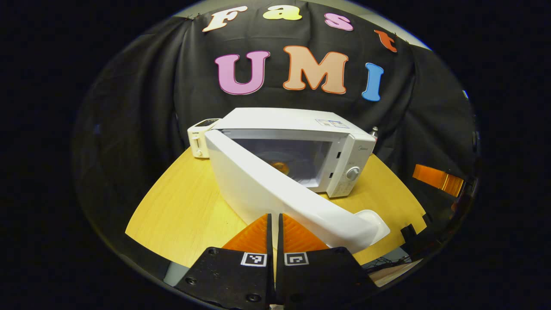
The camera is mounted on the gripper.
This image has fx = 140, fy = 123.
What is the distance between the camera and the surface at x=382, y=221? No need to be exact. Looks like 11 in.
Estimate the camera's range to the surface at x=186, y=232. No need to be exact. Roughly 10 in from the viewpoint.
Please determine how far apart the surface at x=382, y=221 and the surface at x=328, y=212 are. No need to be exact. Approximately 14 in.
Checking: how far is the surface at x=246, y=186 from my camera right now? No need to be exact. 8 in or so.
